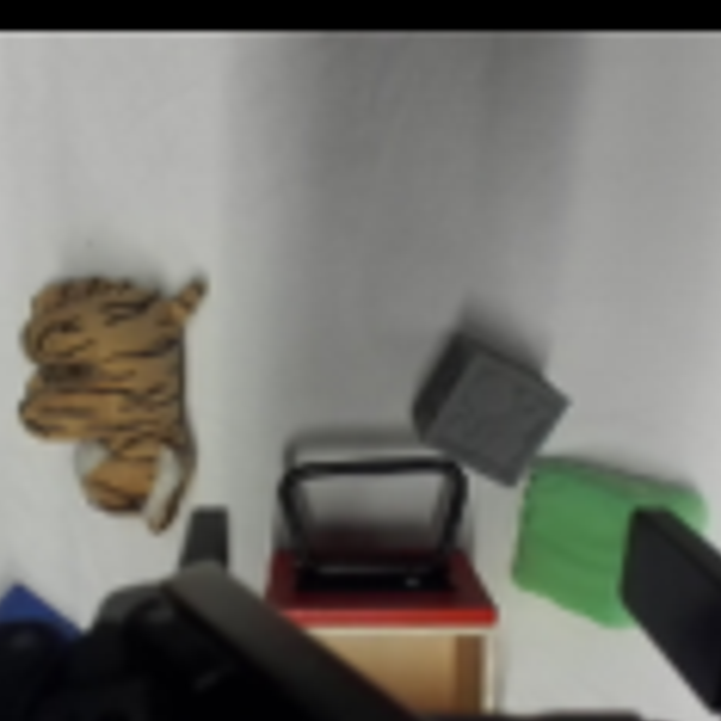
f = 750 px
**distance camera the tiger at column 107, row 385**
0.364 meters

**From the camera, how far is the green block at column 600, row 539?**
0.427 meters

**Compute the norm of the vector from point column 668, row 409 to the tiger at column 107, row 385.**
0.317 meters

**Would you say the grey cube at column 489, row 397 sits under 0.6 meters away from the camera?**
Yes

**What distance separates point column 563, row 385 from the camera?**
0.446 meters

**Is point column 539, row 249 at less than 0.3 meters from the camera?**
No

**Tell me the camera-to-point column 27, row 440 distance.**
0.428 meters

